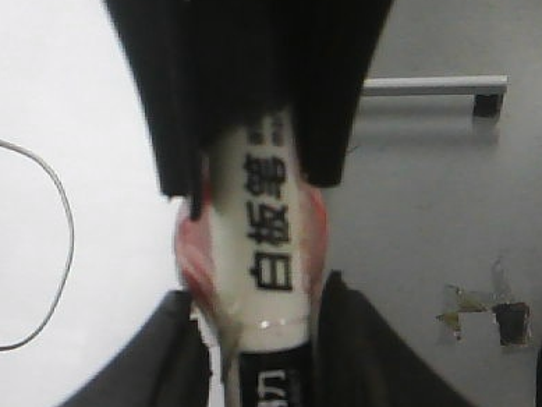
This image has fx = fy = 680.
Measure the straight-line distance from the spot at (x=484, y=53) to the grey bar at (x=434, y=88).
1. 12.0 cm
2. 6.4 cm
1
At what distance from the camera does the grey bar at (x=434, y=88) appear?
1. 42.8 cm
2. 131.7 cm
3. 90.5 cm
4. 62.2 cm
2
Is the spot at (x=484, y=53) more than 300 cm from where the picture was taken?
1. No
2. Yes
1
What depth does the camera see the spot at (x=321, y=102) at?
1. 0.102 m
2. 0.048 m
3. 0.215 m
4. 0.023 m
1
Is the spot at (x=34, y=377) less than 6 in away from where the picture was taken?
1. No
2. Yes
1
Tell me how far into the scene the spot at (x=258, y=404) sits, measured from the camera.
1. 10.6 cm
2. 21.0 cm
1
